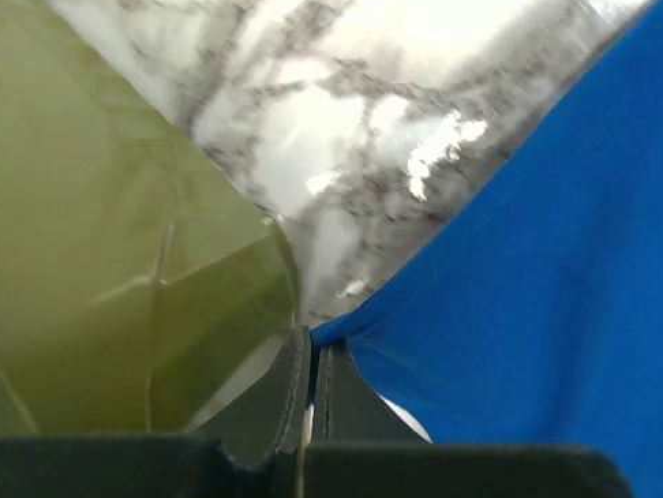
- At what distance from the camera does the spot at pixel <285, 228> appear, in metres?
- I'd say 0.233 metres.
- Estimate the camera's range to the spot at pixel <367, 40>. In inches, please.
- Roughly 8.0 inches from the viewpoint.
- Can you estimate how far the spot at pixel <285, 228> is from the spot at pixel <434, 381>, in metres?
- approx 0.091 metres
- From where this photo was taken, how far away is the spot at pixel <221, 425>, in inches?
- 3.2 inches from the camera.
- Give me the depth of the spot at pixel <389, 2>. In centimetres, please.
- Close to 19.9 centimetres.
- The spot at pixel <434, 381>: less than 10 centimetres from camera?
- Nope
